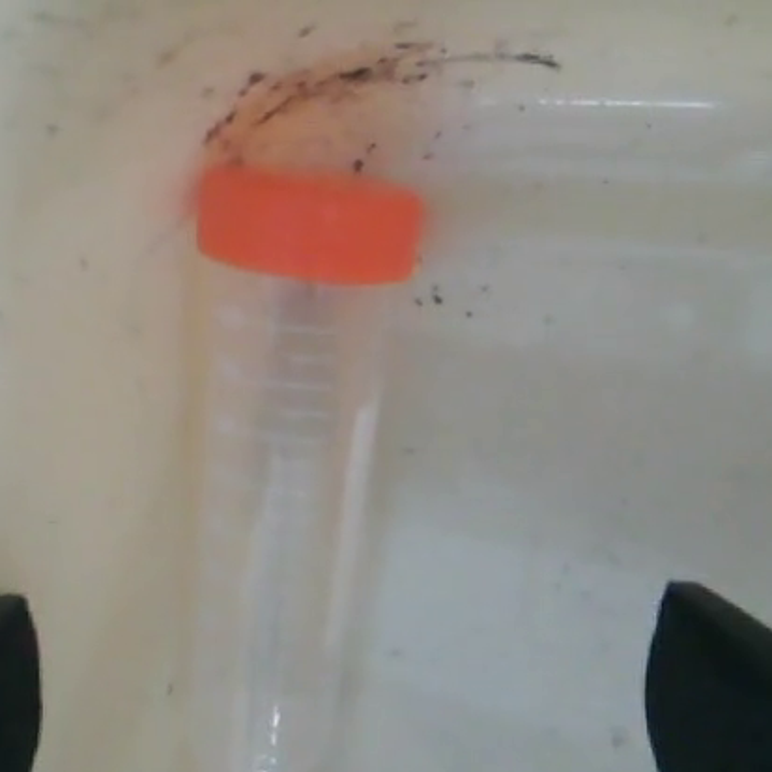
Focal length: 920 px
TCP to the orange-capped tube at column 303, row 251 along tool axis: 27 millimeters
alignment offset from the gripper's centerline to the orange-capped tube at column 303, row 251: 5 millimeters to the left, 48 millimeters up
